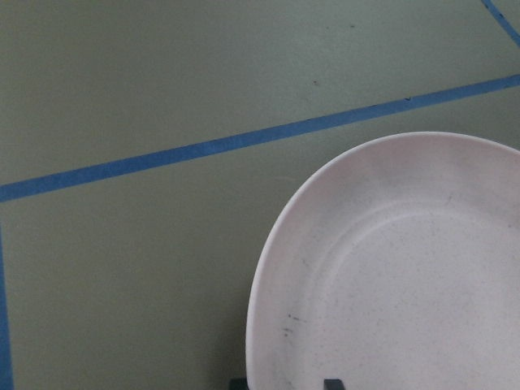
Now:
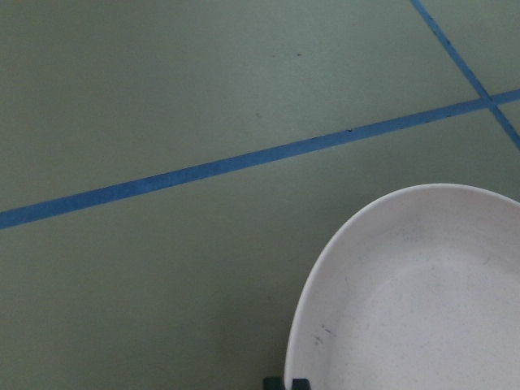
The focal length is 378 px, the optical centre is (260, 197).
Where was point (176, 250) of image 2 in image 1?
[244, 209]
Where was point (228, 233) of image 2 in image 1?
[293, 194]
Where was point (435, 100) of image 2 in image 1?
[491, 71]
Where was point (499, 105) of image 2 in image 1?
out of view
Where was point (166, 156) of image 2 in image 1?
[229, 120]
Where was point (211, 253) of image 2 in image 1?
[278, 212]
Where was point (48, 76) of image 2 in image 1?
[113, 45]
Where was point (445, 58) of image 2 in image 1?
[499, 31]
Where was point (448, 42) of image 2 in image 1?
[501, 16]
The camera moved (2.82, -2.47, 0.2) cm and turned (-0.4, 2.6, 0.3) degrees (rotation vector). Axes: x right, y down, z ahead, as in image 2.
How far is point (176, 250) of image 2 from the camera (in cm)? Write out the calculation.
Same point in image 1: (244, 209)
Lens distortion: small
With the camera's turn undone = (244, 209) rotated by (0.4, -2.6, -0.3) degrees = (227, 207)
Parallax in x = 227 - 176 = 51 px
Pixels from centre = 227 - 260 = -33 px
Depth = (focal length * move right - pixels from centre * move ahead) / parallax = (378 * 2.82 - (-33) * 0.2) / 51 = (1065.96 - (-6.6)) / 51 = 1072.56 / 51 = 21.0 cm
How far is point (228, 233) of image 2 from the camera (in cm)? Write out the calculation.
Same point in image 1: (293, 194)
Lens distortion: small
With the camera's turn undone = (293, 194) rotated by (0.4, -2.6, -0.3) degrees = (276, 191)
Parallax in x = 276 - 228 = 48 px
Pixels from centre = 276 - 260 = 16 px
Depth = (focal length * move right - pixels from centre * move ahead) / parallax = (378 * 2.82 - 16 * 0.2) / 48 = (1065.96 - 3.2) / 48 = 1062.76 / 48 = 22.1 cm
